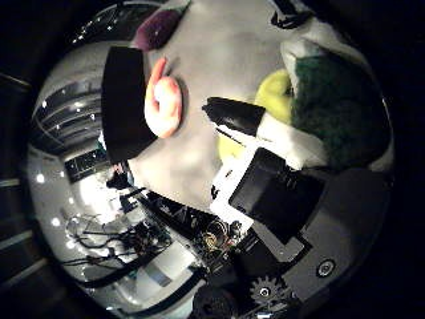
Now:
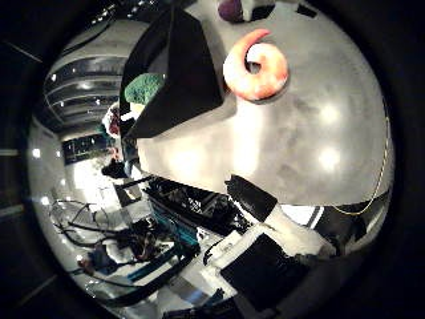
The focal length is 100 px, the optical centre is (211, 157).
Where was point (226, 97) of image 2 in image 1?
hidden
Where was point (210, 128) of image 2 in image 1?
[158, 155]
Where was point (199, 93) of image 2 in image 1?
[132, 143]
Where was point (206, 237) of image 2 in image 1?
[172, 234]
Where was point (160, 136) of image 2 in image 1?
[138, 157]
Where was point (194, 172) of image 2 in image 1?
[160, 185]
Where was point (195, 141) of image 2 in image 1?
[155, 164]
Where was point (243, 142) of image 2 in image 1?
[175, 167]
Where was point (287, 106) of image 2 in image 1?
[192, 136]
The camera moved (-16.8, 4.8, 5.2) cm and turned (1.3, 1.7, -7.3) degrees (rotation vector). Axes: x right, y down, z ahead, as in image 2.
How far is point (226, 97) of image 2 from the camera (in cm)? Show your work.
Match in image 1: hidden, so can't triangulate
Estimated depth: about 19.6 cm
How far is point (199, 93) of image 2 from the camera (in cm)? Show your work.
Match in image 1: (132, 143)
Lens distortion: too large to triangulate
Estimated depth: about 14.1 cm
